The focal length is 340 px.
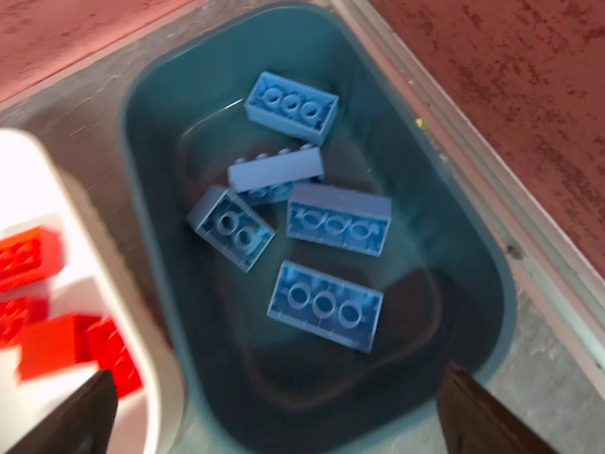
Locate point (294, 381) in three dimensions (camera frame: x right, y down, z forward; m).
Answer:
(-0.007, 0.091, 0.220)

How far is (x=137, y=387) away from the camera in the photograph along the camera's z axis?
8.10 inches

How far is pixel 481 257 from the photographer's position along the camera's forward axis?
0.181 meters

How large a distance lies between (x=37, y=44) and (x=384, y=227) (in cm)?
36.1

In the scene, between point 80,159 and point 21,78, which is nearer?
point 80,159

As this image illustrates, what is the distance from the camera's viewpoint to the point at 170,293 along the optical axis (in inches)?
6.88

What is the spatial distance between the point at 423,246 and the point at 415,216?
0.020 m

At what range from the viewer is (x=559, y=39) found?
212 mm

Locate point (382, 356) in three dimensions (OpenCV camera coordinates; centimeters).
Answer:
(4.8, 7.5, 22.2)

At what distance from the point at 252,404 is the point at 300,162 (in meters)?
0.143

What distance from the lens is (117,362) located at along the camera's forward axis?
208mm

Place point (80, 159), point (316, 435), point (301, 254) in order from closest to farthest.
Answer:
1. point (316, 435)
2. point (301, 254)
3. point (80, 159)

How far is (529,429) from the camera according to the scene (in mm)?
76

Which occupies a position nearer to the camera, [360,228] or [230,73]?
[360,228]

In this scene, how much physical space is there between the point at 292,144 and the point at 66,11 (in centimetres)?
25.0

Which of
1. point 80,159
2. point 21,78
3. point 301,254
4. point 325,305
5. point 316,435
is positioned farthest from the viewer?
point 21,78

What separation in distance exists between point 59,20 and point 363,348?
0.376 m

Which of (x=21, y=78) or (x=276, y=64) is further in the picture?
(x=21, y=78)

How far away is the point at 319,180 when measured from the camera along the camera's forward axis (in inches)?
9.21

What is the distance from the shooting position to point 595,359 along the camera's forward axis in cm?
24.5

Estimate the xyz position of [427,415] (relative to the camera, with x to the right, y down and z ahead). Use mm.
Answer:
(53, 76, 158)

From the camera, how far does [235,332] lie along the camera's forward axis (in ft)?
0.738

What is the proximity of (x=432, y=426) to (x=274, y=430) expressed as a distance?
97 mm
